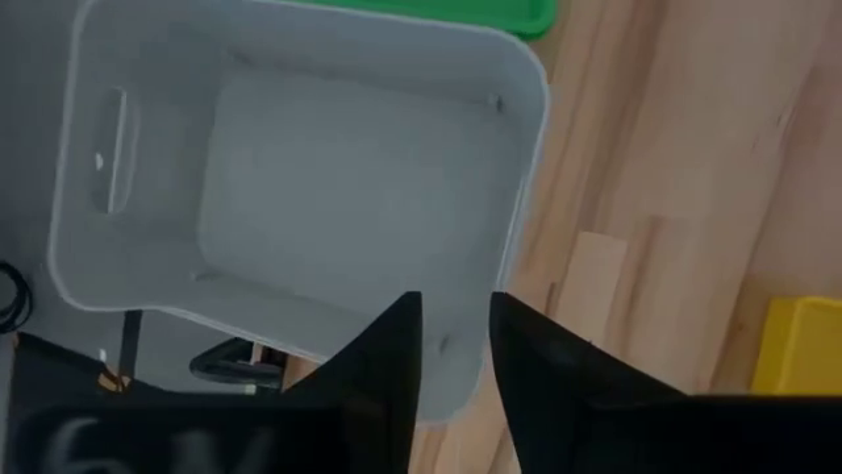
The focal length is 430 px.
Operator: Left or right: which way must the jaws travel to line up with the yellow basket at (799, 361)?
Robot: Right.
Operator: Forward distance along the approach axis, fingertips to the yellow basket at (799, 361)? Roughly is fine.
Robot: 16 cm.
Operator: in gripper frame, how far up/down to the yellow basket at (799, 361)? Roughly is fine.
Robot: 13 cm down.
